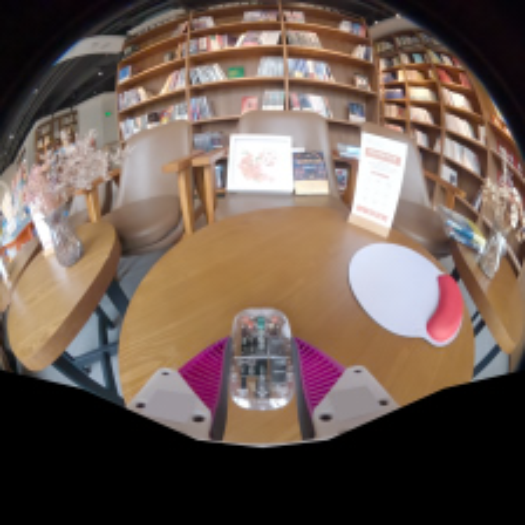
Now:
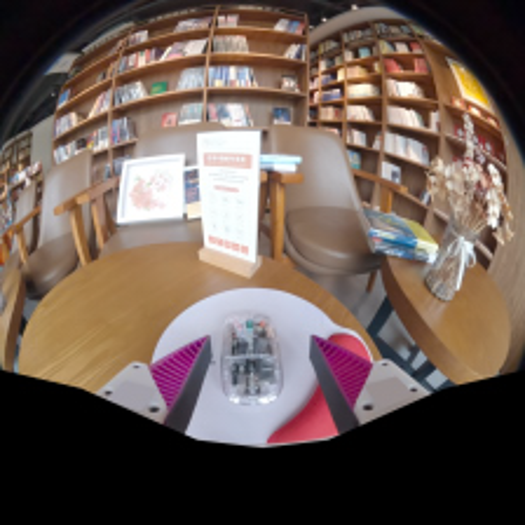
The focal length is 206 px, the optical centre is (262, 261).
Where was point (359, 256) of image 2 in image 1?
[433, 242]
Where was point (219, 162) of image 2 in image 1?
[377, 157]
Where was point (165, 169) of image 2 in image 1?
[273, 148]
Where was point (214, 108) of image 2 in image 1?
[296, 98]
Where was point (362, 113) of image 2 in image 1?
[423, 115]
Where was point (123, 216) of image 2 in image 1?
[232, 184]
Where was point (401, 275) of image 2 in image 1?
[465, 255]
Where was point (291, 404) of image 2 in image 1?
[430, 305]
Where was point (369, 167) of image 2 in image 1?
[430, 167]
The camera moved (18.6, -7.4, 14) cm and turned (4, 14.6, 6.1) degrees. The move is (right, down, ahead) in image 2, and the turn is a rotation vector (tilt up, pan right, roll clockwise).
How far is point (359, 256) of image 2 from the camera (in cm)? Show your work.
Match in image 1: (433, 242)
Lens distortion: too large to triangulate
Depth ≈ 60.7 cm
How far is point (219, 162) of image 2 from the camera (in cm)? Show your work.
Match in image 1: (377, 157)
Lens distortion: too large to triangulate
Depth ≈ 26.5 cm
